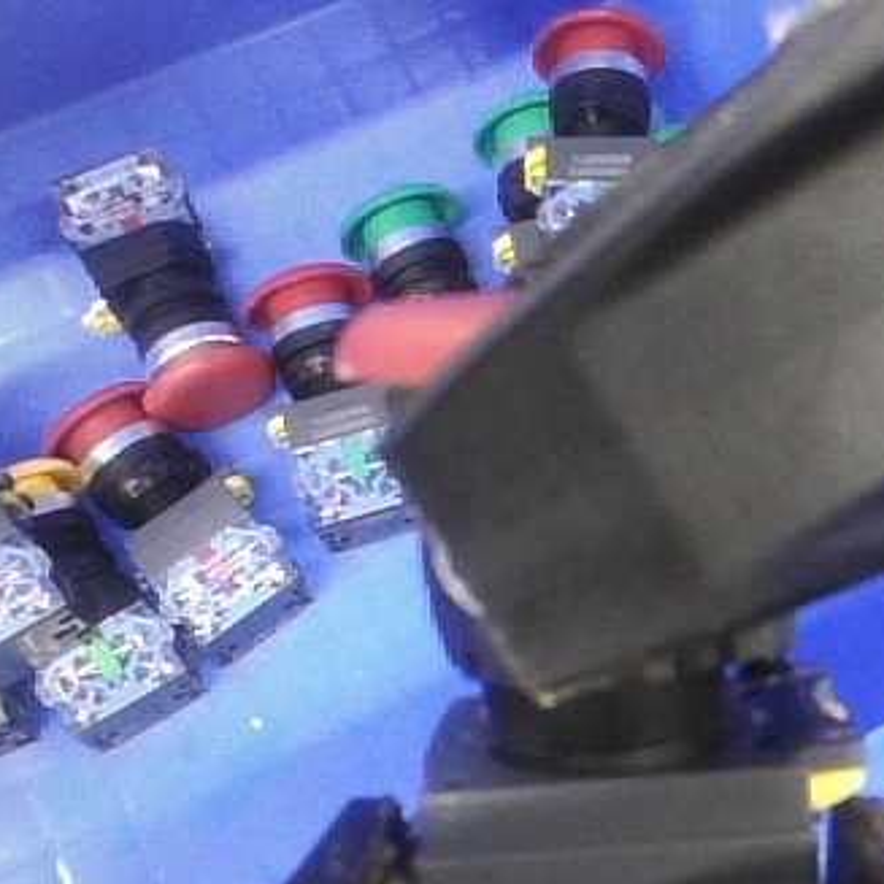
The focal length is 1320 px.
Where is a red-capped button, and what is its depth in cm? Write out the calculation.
Position in the image: (209, 385)
Opposite edges: (150, 386), (271, 386)
Span in pixels = 271 - 150 = 121 px
Actual span ≈ 3.4 cm
Distance = focal length · actual span / span in pixels = 1320 · 3.4 / 121 = 37.1 cm
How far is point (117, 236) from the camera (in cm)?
38.4
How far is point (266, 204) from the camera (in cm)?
42.3
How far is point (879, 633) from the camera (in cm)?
39.2
